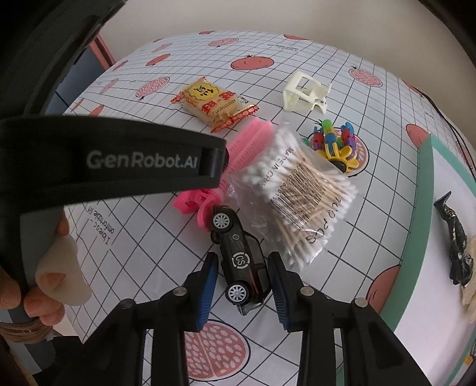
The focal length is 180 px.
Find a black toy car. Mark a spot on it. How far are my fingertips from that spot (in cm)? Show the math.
Where the fingertips would meet: pixel (242, 259), depth ~ 12.9 cm
Black toy car: pixel (238, 252), depth ~ 10.5 cm
Ahead = object depth - fingertip depth = 10.5 - 12.9 = -2.4 cm
Right of the fingertips ~ -0.3 cm
Down from the fingertips ~ -1.1 cm
Total distance = sqrt(ahead**2 + right**2 + down**2) = sqrt((-2.4)**2 + (-0.3)**2 + (-1.1)**2) = 2.7 cm
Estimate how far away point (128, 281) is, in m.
0.136
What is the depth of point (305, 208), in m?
0.103
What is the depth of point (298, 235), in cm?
10.4
